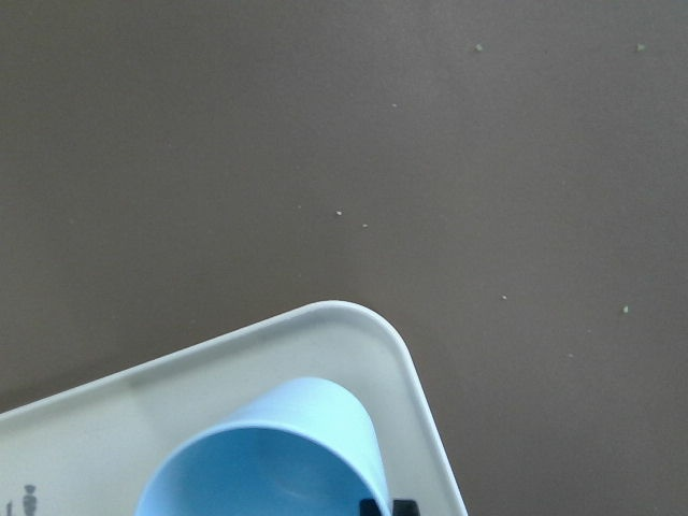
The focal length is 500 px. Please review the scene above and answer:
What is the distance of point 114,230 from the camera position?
234 millimetres

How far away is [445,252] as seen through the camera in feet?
0.732

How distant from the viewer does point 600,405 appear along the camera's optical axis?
219 millimetres

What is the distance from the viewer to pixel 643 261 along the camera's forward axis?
0.711 ft

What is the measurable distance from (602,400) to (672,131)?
0.398 feet

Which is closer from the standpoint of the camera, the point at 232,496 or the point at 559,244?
the point at 232,496

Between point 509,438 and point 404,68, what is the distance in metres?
0.172

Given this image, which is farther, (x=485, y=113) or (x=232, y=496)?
(x=485, y=113)

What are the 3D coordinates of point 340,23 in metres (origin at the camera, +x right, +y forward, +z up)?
(-0.002, 0.225, 0.106)

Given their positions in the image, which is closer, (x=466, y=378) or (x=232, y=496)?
(x=232, y=496)

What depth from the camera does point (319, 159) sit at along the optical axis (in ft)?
0.744

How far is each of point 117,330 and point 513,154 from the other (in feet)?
0.653

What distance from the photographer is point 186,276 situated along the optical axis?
0.232 metres

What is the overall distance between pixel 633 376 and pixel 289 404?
0.150 meters

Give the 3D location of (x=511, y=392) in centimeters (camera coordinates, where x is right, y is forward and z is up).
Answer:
(7.4, 22.2, -6.1)

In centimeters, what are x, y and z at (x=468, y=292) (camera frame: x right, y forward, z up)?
(5.5, 22.3, -1.6)

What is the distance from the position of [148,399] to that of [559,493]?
0.627 feet

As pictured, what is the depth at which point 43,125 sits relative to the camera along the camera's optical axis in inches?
9.30

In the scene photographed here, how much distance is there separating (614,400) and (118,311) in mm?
229

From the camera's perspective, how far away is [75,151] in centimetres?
23.5

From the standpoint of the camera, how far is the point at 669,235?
216 millimetres
